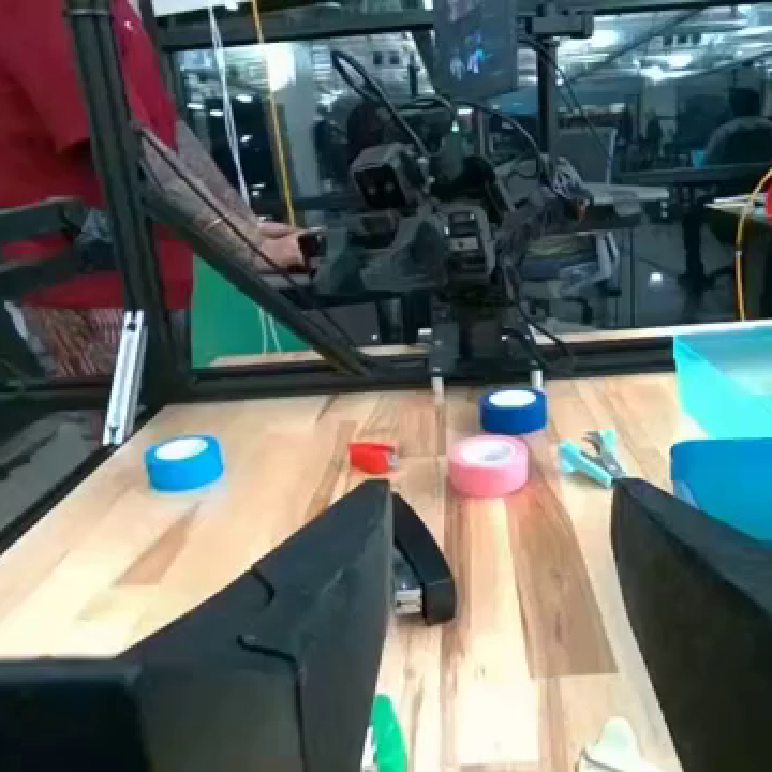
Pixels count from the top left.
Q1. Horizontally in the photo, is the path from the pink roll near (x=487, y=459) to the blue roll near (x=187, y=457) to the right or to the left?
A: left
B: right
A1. A

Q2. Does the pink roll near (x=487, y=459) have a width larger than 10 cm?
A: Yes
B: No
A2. B

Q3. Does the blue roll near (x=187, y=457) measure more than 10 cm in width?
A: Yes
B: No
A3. B

